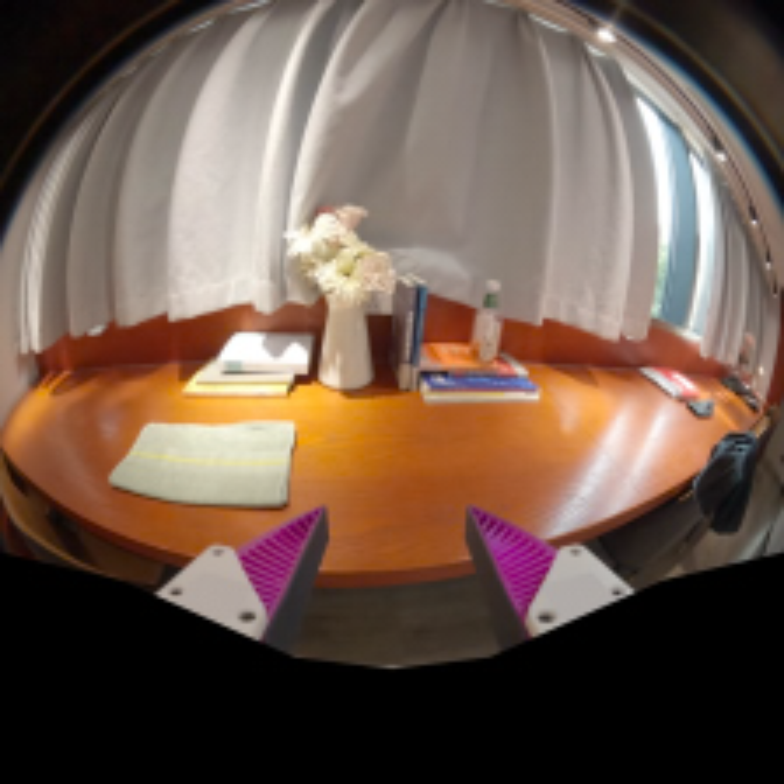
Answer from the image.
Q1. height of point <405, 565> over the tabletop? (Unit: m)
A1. 0.000

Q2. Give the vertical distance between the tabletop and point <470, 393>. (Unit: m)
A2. 0.018

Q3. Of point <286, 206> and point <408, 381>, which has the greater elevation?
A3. point <286, 206>

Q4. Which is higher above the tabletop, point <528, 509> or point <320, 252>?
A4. point <320, 252>

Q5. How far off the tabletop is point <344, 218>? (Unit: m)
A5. 0.371

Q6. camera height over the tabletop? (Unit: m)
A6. 0.339

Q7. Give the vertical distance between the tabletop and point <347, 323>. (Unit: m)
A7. 0.147

